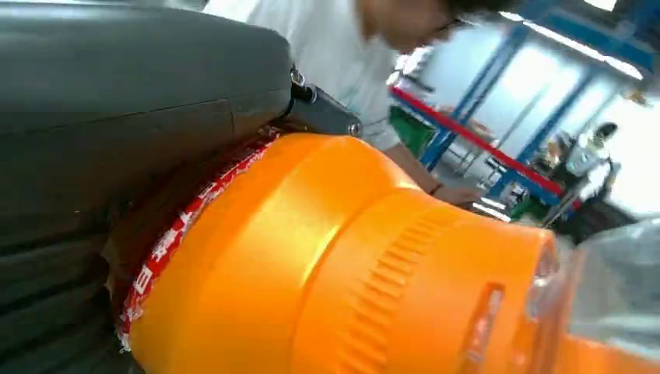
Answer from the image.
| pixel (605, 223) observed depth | 150.2 centimetres |
